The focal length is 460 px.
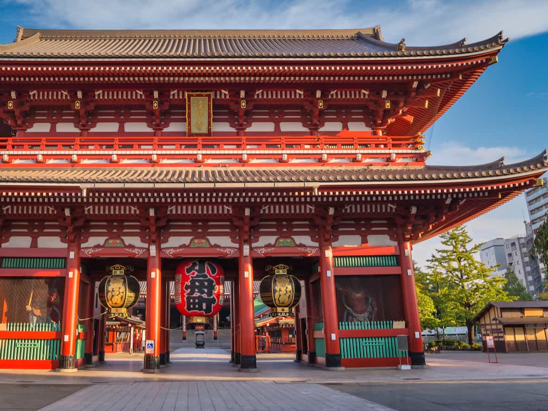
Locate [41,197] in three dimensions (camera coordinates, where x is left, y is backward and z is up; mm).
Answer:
(7186, -13182, 261)

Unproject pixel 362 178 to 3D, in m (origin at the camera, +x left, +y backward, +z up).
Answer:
(-2.56, -14.27, 0.82)

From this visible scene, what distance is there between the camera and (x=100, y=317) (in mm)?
18876

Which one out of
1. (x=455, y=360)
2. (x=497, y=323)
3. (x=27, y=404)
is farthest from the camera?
(x=497, y=323)

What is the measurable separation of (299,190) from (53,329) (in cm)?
927

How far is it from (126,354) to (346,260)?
22963mm

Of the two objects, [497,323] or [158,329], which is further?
[497,323]

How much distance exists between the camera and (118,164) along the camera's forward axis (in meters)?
15.6

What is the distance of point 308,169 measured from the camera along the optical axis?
635 inches

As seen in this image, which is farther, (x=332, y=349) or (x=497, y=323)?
(x=497, y=323)

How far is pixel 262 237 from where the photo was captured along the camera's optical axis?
53.3 feet

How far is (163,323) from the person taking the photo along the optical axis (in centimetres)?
1885

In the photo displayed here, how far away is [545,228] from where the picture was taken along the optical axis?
9.02 m

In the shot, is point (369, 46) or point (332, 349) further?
point (369, 46)

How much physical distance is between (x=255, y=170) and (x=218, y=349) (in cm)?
3284

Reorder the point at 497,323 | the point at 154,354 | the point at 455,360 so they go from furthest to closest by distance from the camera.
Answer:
the point at 497,323
the point at 455,360
the point at 154,354

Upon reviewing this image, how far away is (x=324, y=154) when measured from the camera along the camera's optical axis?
16763 millimetres

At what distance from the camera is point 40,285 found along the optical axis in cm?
1468

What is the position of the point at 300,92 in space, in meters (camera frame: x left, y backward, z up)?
(-0.88, -17.18, 4.19)

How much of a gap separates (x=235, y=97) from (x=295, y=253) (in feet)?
20.2

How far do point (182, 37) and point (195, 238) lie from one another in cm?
1326

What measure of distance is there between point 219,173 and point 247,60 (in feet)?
13.1

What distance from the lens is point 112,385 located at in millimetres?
11539
